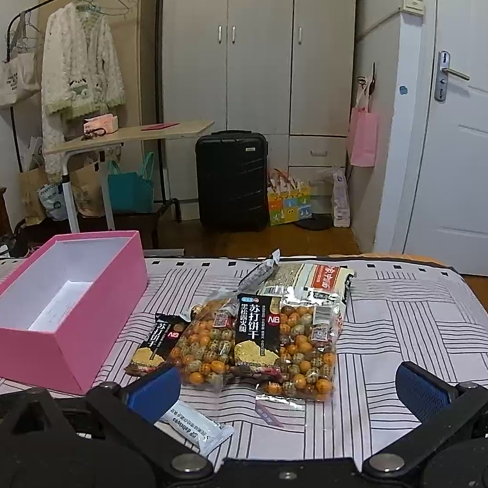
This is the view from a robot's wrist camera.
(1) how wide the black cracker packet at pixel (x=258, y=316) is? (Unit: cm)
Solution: roughly 5.5 cm
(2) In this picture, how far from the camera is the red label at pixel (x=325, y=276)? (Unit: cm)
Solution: About 54.0 cm.
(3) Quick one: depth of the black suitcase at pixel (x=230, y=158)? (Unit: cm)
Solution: The black suitcase at pixel (x=230, y=158) sits about 156.3 cm away.
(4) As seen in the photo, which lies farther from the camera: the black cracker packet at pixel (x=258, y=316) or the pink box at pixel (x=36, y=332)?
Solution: The black cracker packet is further away.
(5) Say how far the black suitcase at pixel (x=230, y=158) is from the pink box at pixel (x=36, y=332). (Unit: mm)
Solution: 1442 mm or so.
